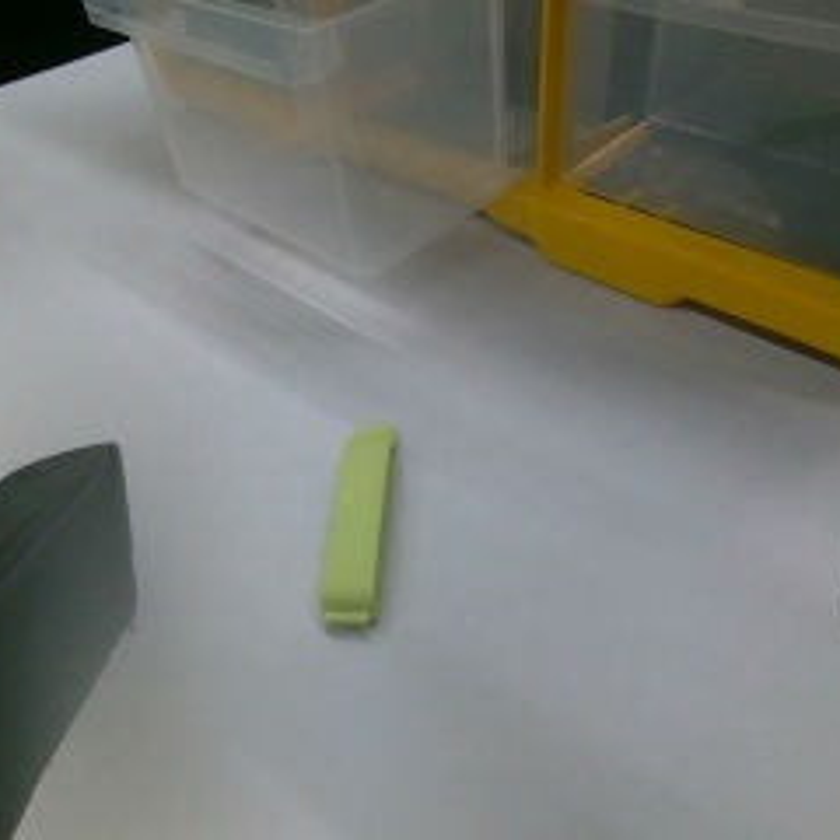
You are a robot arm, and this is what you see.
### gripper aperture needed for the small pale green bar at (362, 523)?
1.5 centimeters

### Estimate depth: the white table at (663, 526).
19.5 centimeters

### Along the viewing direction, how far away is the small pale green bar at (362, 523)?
19.7 centimeters

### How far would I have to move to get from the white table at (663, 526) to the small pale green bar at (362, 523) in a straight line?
7.7 centimeters

